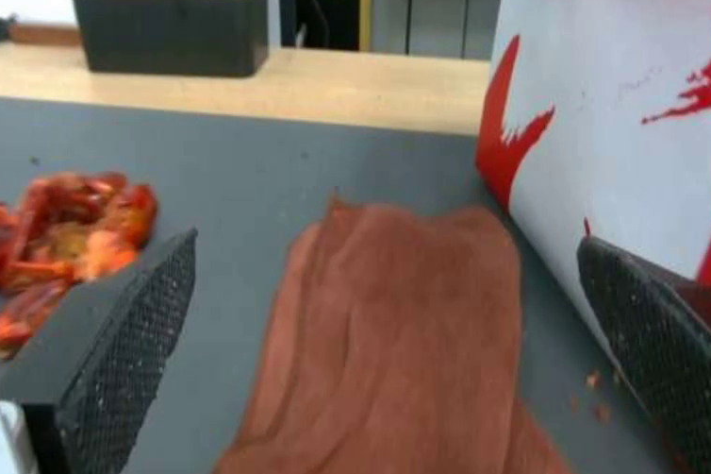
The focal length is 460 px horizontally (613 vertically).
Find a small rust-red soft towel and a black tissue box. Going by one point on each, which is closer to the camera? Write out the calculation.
Small rust-red soft towel: at (388, 428), depth ≈ 18.0 cm
Black tissue box: at (136, 31), depth ≈ 58.8 cm
Depths: 18.0 < 58.8
Closer: small rust-red soft towel
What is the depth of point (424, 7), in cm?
259.6
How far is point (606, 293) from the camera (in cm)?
11.1
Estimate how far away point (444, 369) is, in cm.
20.1
